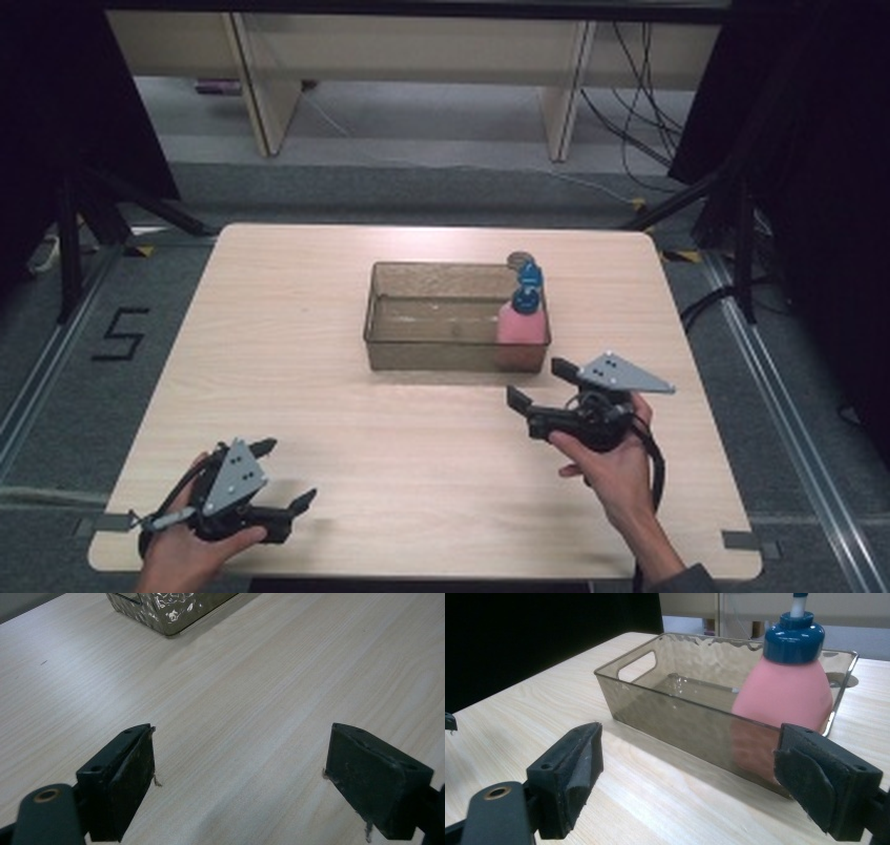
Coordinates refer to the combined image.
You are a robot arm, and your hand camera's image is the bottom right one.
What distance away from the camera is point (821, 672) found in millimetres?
161

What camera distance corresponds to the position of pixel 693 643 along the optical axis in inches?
14.03

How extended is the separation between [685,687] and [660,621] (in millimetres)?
1151

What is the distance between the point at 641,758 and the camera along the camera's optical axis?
0.267 m

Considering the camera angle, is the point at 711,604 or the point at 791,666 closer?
the point at 791,666

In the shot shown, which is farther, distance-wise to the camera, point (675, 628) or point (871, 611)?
point (675, 628)

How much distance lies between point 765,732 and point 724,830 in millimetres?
89

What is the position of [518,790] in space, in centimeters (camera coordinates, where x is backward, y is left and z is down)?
(-6.1, 4.0, 1.9)

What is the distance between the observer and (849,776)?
0.063 metres

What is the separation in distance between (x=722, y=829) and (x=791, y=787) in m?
0.123

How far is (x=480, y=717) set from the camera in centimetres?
40.4

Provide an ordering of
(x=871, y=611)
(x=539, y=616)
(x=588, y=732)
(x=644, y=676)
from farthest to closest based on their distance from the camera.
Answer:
(x=871, y=611)
(x=539, y=616)
(x=644, y=676)
(x=588, y=732)

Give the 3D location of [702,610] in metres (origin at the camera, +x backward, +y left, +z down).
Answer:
(-1.756, -0.280, -0.847)

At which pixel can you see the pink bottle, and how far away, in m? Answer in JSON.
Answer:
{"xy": [785, 688], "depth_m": 0.159}

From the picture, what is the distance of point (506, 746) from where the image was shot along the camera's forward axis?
325mm

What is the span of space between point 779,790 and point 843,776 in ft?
0.512

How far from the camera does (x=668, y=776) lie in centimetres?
24.1

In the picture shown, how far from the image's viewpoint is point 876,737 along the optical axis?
24.2 cm
